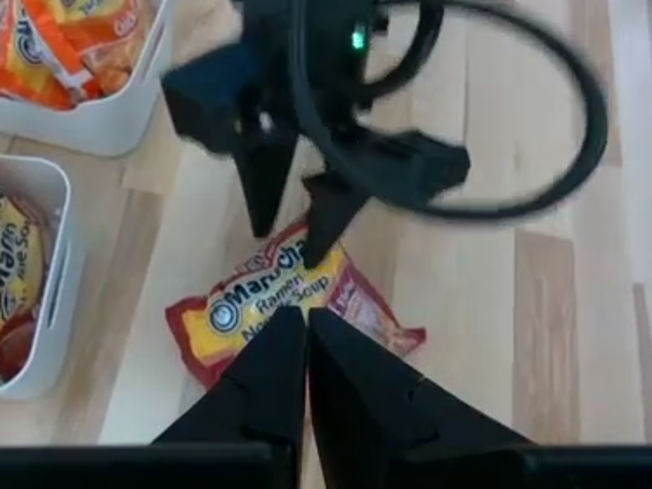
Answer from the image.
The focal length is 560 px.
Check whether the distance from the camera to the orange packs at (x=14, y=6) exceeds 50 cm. no
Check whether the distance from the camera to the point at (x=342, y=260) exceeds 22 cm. yes
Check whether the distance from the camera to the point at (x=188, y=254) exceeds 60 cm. no
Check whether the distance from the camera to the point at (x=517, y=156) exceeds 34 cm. yes
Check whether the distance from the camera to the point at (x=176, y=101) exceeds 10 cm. yes
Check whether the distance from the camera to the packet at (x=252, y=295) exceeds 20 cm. yes
